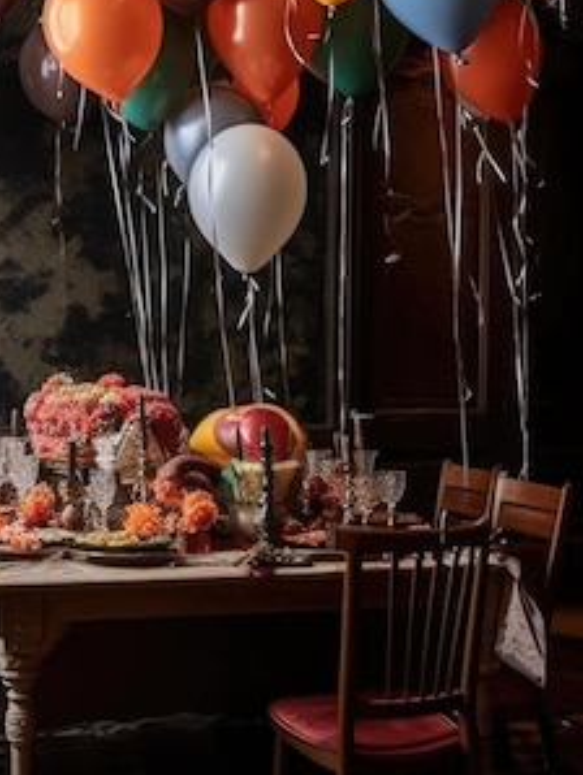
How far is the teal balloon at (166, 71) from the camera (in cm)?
367.7
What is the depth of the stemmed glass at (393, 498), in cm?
357.8
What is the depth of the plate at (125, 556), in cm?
324.0
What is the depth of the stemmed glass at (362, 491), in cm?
362.1
